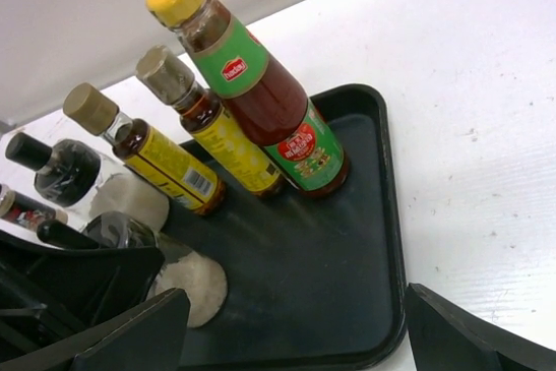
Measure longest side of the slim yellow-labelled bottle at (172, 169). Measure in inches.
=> 5.9in
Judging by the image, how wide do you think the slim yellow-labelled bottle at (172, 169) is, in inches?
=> 1.5in
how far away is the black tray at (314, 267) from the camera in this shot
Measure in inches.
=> 12.6in
